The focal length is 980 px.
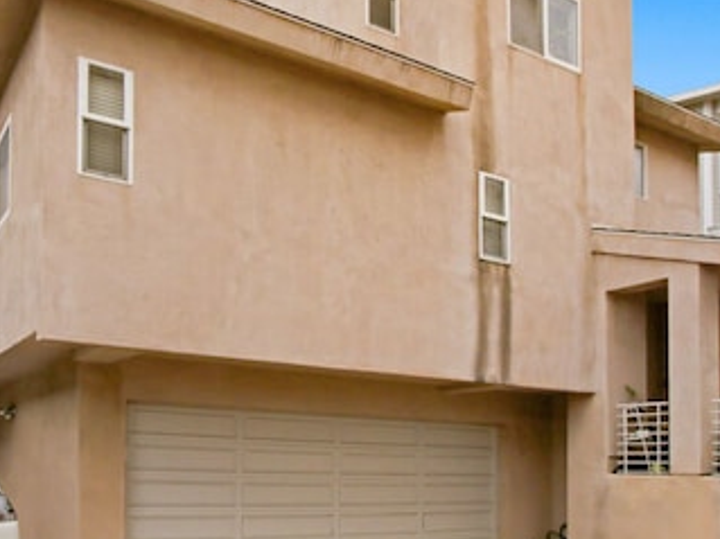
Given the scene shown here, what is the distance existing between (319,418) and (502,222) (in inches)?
134

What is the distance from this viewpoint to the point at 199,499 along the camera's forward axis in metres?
11.2

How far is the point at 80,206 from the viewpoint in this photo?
8907 millimetres

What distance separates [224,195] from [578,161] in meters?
5.93

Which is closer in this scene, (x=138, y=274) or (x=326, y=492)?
(x=138, y=274)

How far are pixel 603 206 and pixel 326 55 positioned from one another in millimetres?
5296

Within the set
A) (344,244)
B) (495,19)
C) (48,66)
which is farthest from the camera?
(495,19)

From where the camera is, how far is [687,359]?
39.5 ft

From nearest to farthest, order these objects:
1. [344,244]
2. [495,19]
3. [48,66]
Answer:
[48,66], [344,244], [495,19]

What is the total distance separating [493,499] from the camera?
14.1 m

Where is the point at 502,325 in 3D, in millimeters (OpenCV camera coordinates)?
(1776, 697, 12364)

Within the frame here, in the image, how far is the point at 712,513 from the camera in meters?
11.3

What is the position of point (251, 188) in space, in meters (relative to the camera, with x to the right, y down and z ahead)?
(-1.13, -0.85, 10.16)

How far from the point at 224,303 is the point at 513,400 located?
5.89 metres

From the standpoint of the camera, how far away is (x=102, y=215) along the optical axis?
29.6 ft

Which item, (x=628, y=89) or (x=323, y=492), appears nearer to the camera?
(x=323, y=492)

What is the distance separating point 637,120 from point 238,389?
814cm

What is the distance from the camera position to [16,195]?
9379 millimetres

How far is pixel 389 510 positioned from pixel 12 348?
549cm

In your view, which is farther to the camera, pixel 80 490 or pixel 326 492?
pixel 326 492

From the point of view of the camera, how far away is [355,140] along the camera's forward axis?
11147 millimetres

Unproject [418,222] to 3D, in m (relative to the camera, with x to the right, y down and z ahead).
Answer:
(0.70, -0.57, 11.67)

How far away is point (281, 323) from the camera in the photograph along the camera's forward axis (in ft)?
33.6
